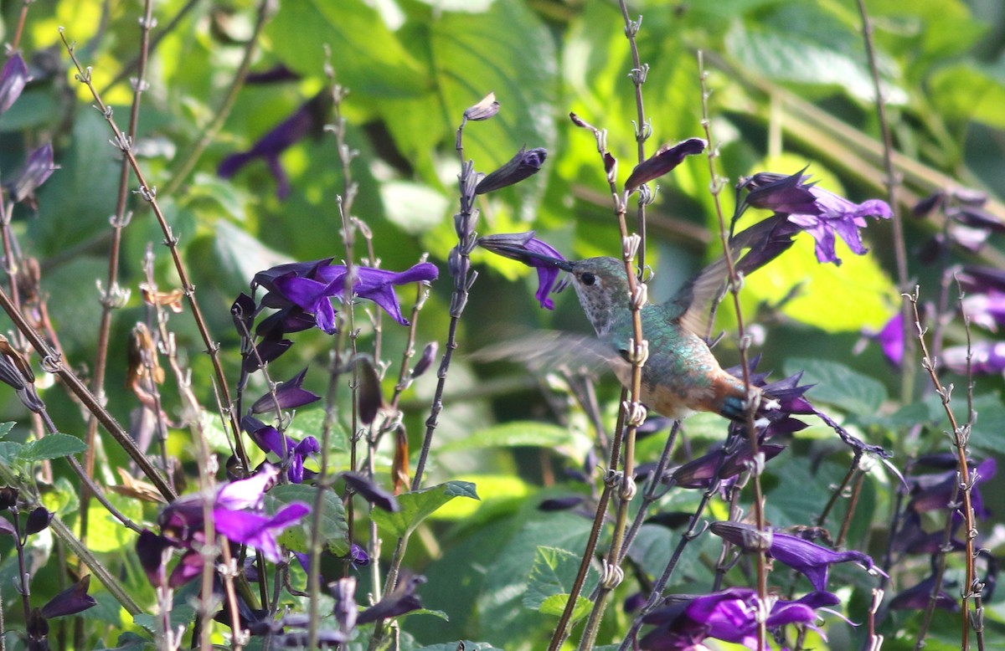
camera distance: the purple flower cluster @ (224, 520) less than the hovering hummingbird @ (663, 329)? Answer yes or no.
yes

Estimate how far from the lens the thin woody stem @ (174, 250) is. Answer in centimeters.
Looks like 41.0 centimeters.

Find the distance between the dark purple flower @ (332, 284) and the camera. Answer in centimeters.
Depth: 41.0 centimeters.

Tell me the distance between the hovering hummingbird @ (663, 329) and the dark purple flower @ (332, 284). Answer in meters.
I get 0.122 meters.

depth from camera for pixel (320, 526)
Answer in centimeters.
I'd say 37.3 centimeters.

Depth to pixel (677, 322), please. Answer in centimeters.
It's about 48.9 centimeters away.

